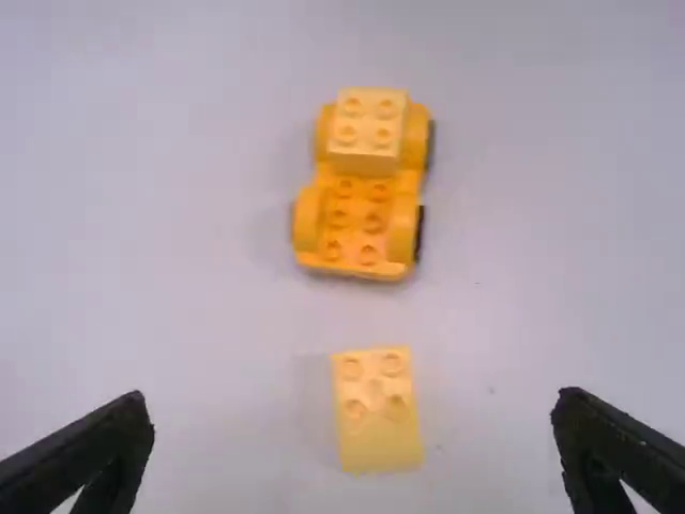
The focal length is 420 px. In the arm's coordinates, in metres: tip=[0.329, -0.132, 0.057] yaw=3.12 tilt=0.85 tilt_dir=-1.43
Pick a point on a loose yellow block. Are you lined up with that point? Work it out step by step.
Loose yellow block: pixel (380, 439)
Where the gripper would land if lowered vertically: (387, 418)
Gap right in the picture ≈ -0.004 m
Gap up in the picture ≈ -0.007 m
Picture right, in the arm's axes = (cos(yaw), sin(yaw)) = (cos(3.12), sin(3.12)) = (-1.000, 0.022)
Picture up, in the arm's axes = (-sin(yaw), cos(yaw)) = (-0.022, -1.000)
Move = gap right × picture right + gap up × picture up = -0.004 × (-1.000, 0.022) + (-0.007) × (-0.022, -1.000) = (0.004, 0.007) m
Goal = tip + move = (0.329, -0.132) + (0.004, 0.007) = (0.333, -0.125) m
Length of the move = √(0.004² + 0.007²) = 0.008 m
Lined up (within 0.02 m)? 0.008 < 0.02, so yes
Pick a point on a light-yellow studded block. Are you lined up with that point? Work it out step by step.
Light-yellow studded block: pixel (366, 156)
Where the gripper would land if lowered vertically: (387, 418)
Gap right in the picture ≈ -0.004 m
Gap up in the picture ≈ 0.108 m
Picture right, in the arm's axes = (cos(yaw), sin(yaw)) = (cos(3.12), sin(3.12)) = (-1.000, 0.022)
Picture up, in the arm's axes = (-sin(yaw), cos(yaw)) = (-0.022, -1.000)
Move = gap right × picture right + gap up × picture up = -0.004 × (-1.000, 0.022) + 0.108 × (-0.022, -1.000) = (0.002, -0.108) m
Goal = tip + move = (0.329, -0.132) + (0.002, -0.108) = (0.331, -0.240) m
Length of the move = √(0.002² + (-0.108)²) = 0.108 m
Lined up (within 0.02 m)? 0.108 ≥ 0.02, so no
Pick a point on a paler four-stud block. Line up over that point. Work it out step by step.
Paler four-stud block: pixel (367, 134)
Where the gripper would land if lowered vertically: (387, 418)
Gap right in the picture ≈ -0.004 m
Gap up in the picture ≈ 0.118 m
Picture right, in the arm's axes = (cos(yaw), sin(yaw)) = (cos(3.12), sin(3.12)) = (-1.000, 0.022)
Picture up, in the arm's axes = (-sin(yaw), cos(yaw)) = (-0.022, -1.000)
Move = gap right × picture right + gap up × picture up = -0.004 × (-1.000, 0.022) + 0.118 × (-0.022, -1.000) = (0.001, -0.118) m
Goal = tip + move = (0.329, -0.132) + (0.001, -0.118) = (0.330, -0.250) m
Length of the move = √(0.001² + (-0.118)²) = 0.118 m
Already lined up (within 0.02 m)? 0.118 ≥ 0.02, so no
